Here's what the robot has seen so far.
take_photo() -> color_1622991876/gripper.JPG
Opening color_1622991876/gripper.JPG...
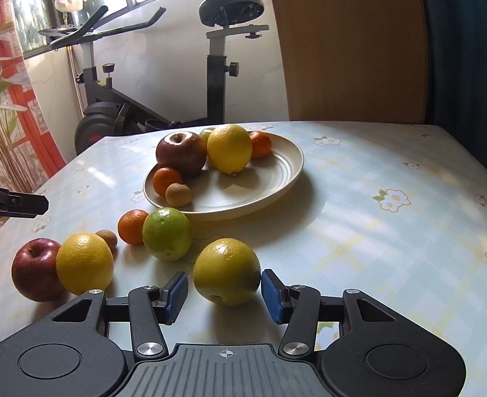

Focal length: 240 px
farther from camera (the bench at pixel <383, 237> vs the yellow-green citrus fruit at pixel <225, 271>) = the bench
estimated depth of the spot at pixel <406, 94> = 15.8 inches
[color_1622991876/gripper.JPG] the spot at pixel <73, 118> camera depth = 44.3 inches
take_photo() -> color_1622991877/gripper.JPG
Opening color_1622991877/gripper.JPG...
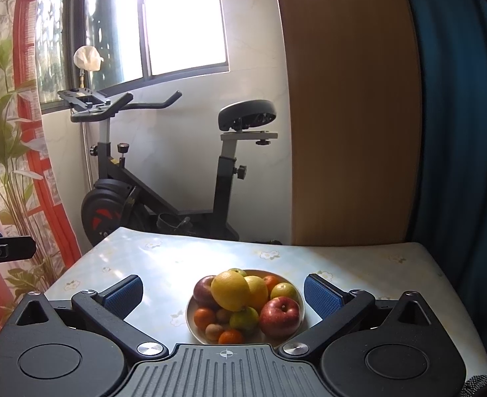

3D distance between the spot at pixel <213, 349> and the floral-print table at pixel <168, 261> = 21.1 inches
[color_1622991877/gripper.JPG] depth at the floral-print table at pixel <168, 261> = 21.7 inches
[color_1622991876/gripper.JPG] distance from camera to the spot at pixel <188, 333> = 6.0 inches
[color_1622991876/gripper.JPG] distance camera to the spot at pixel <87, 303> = 2.8 inches
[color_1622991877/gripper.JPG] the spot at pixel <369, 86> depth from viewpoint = 17.3 inches
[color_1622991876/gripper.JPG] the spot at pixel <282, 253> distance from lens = 8.0 inches
